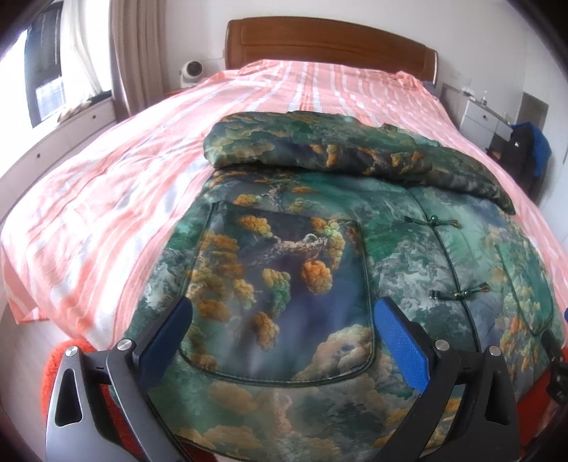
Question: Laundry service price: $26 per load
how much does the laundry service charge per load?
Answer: It charges $26 per load.

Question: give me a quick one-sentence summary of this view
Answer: A dark green patterned garment is laid out on a bed with a pink and white striped cover, with dark gripper fingers at the bottom of the view.

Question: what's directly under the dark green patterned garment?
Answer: the striped bedspread

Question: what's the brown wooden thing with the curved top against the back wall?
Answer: a headboard

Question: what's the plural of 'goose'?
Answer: The plural of 'goose' is 'geese'.

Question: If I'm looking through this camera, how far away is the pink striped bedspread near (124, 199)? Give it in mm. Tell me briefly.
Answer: Approximately 252 millimeters.

